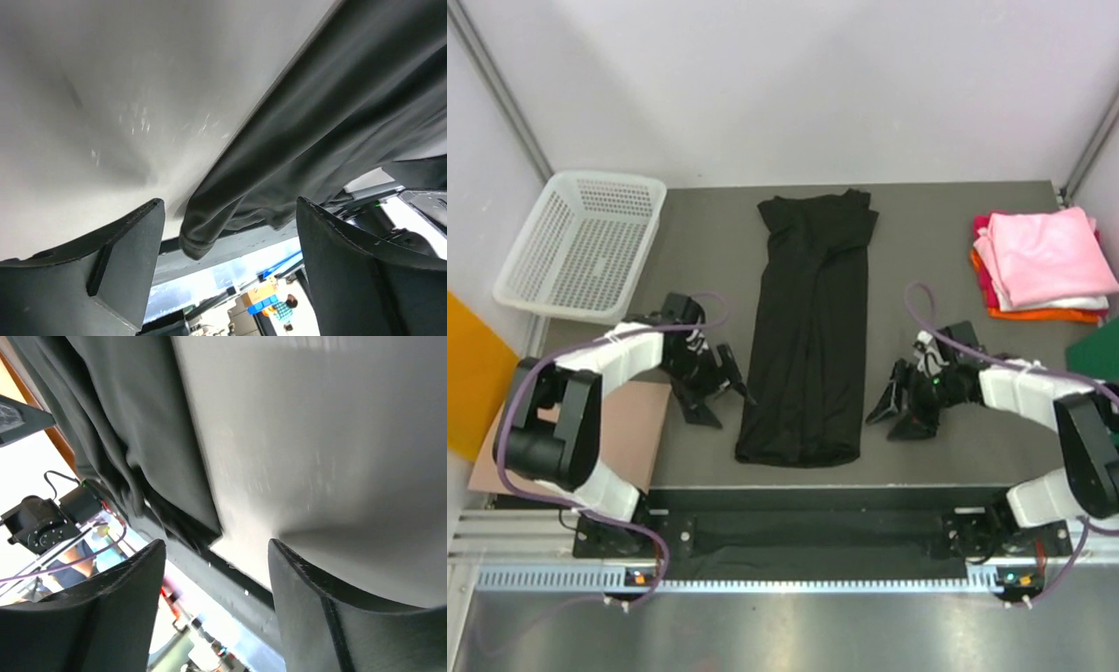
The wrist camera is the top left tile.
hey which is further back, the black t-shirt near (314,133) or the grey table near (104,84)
In terms of distance to the camera, between the black t-shirt near (314,133) and the grey table near (104,84) the larger belongs to the black t-shirt.

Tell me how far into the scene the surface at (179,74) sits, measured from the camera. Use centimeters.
From the viewpoint of this photo, the surface at (179,74) is 9.9cm away.

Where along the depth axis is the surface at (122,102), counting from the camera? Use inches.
The surface at (122,102) sits 3.9in from the camera.

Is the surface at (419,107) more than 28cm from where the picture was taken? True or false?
false

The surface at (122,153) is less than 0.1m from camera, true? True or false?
false

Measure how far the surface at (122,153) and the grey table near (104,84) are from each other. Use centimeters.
The real-world distance between the surface at (122,153) and the grey table near (104,84) is approximately 3.9cm.

